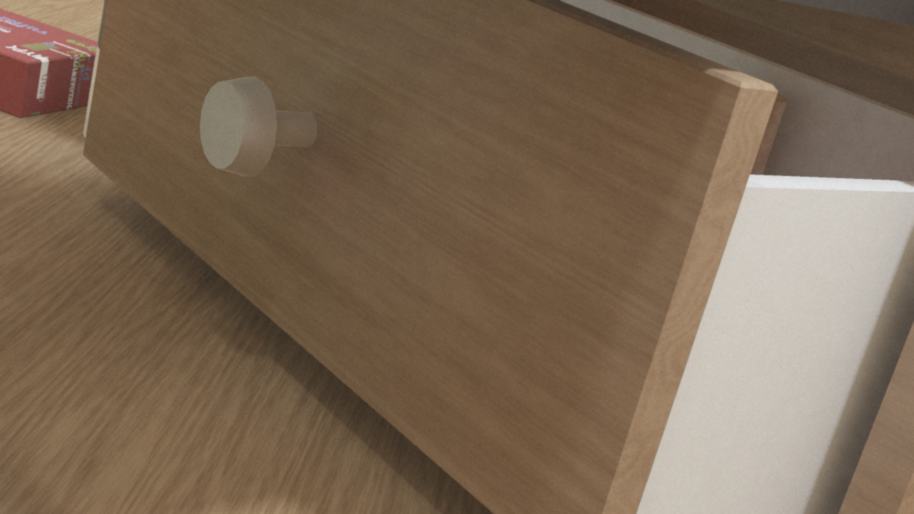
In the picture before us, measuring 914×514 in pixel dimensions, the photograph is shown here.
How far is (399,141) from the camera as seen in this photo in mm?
338

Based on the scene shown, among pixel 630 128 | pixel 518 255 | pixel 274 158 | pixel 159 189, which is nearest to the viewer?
pixel 630 128

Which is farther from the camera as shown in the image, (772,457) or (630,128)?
(772,457)

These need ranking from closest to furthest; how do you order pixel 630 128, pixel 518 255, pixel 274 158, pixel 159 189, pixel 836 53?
1. pixel 630 128
2. pixel 518 255
3. pixel 274 158
4. pixel 159 189
5. pixel 836 53

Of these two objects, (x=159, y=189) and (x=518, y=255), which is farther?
(x=159, y=189)

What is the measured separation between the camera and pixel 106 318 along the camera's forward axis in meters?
0.40

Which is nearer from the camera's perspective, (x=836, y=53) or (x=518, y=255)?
(x=518, y=255)

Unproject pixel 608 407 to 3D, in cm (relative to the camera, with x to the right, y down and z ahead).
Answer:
(3.3, 3.3, 28.2)

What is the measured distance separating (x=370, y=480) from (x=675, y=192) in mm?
127

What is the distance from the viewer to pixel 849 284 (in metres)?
0.31

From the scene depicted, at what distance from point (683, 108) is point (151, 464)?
0.526ft

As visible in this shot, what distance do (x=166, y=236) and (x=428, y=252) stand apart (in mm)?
178

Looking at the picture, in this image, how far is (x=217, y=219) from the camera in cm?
41.2

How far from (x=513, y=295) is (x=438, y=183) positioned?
39 millimetres

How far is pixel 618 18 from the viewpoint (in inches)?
21.22

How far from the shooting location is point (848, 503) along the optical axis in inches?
13.16

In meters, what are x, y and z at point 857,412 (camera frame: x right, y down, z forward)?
(0.106, 0.041, 0.341)

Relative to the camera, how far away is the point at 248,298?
0.40m

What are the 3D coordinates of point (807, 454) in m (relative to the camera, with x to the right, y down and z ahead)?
(0.090, 0.051, 0.333)

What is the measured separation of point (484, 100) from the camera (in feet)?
1.02

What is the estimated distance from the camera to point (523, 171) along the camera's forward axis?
0.30 m

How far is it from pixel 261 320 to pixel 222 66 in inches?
3.30

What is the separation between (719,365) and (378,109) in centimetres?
11.5
